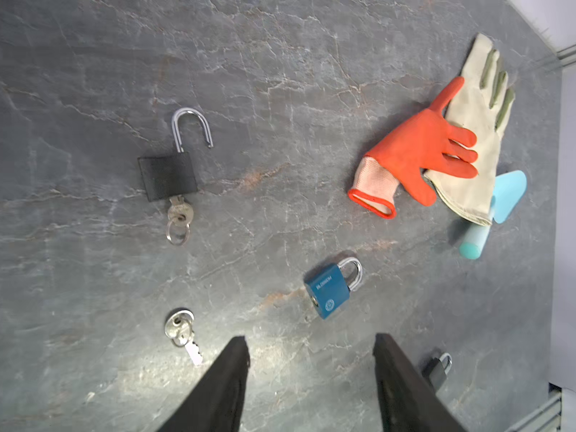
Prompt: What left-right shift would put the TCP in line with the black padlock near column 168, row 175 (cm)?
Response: 9.3 left

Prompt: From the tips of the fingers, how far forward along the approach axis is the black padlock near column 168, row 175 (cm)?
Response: 10.0

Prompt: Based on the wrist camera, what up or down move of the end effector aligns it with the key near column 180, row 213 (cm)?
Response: 0.8 up

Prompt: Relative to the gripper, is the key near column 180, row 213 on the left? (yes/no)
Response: Yes.

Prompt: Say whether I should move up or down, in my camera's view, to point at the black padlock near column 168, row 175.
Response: up

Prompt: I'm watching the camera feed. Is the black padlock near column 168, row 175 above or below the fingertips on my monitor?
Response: Above.

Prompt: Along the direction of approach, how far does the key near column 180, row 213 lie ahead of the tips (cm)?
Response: 9.7

